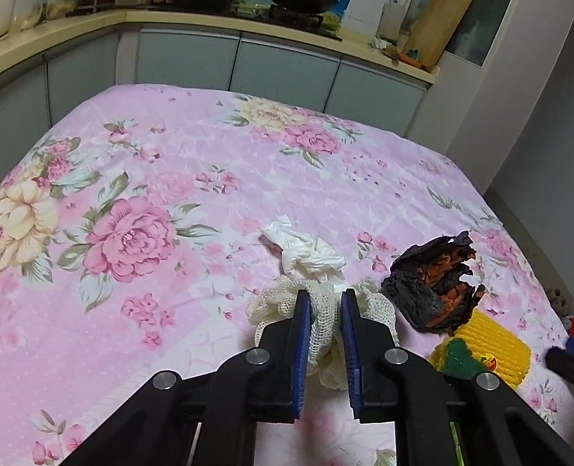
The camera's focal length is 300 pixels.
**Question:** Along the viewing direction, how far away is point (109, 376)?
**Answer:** Approx. 135 millimetres

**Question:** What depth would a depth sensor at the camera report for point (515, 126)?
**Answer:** Approx. 824 millimetres

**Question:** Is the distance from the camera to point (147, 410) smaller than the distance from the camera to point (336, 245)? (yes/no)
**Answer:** Yes

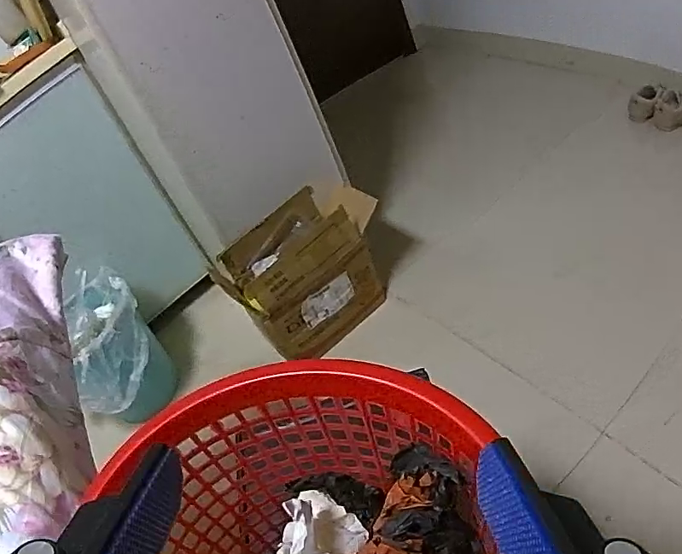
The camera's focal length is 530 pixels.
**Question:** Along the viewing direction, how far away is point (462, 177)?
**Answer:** Approx. 1412 millimetres

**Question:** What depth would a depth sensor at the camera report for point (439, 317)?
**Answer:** Approx. 1097 millimetres

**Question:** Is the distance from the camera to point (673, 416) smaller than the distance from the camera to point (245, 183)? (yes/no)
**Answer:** Yes

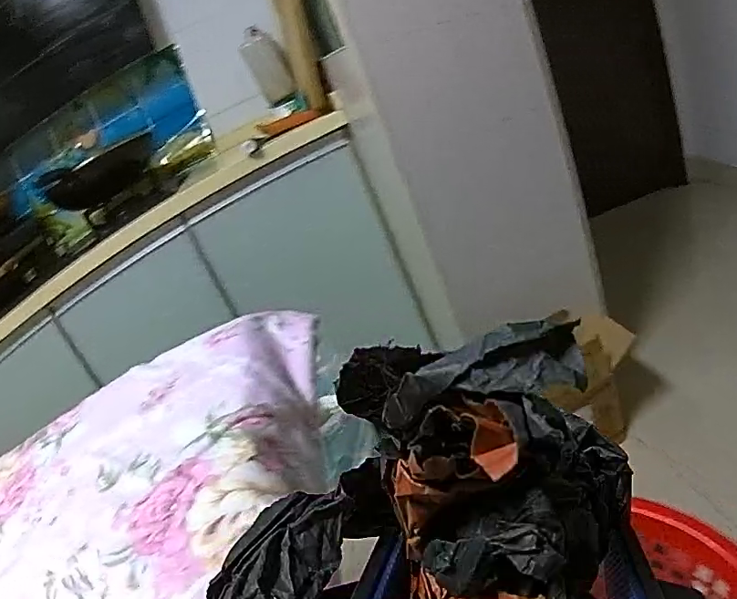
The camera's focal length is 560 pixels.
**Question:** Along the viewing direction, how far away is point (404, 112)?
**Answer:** Approx. 901 millimetres

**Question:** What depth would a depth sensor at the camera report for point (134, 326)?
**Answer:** Approx. 1160 millimetres

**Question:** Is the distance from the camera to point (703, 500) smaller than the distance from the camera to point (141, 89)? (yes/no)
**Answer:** Yes

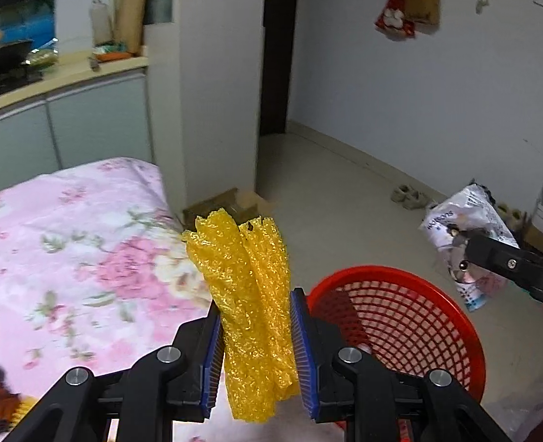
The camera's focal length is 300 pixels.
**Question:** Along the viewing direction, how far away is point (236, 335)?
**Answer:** Approx. 102 millimetres

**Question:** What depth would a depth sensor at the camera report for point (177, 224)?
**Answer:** Approx. 348 millimetres

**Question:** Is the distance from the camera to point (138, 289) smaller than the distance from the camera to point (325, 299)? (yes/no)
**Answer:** Yes

